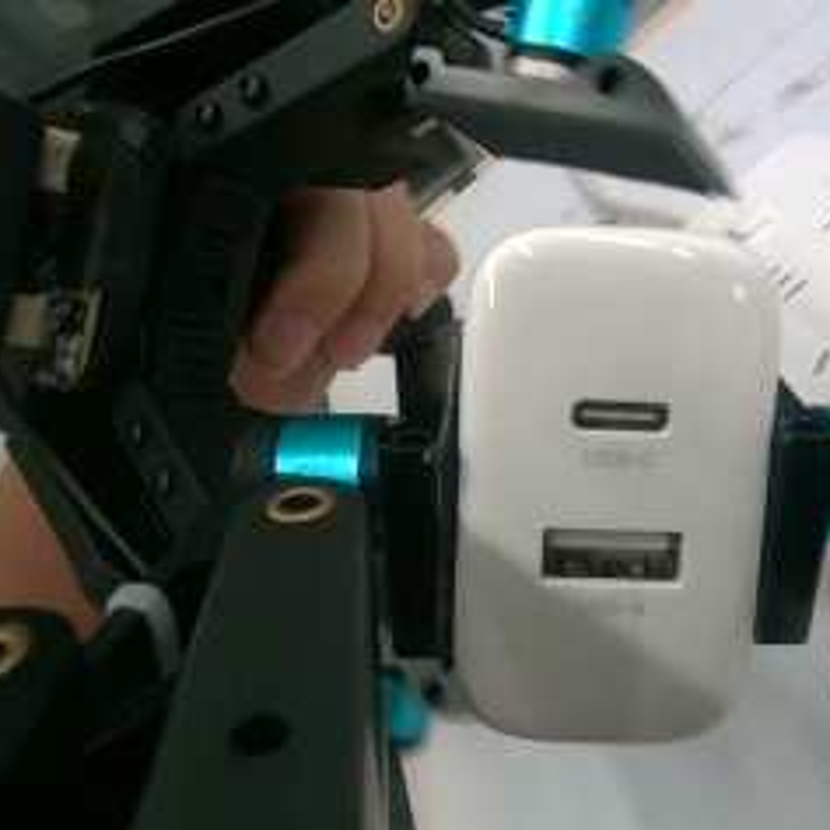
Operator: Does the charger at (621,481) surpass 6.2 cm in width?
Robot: No
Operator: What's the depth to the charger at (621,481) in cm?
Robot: 8.3 cm
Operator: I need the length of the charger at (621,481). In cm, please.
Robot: 5.8 cm
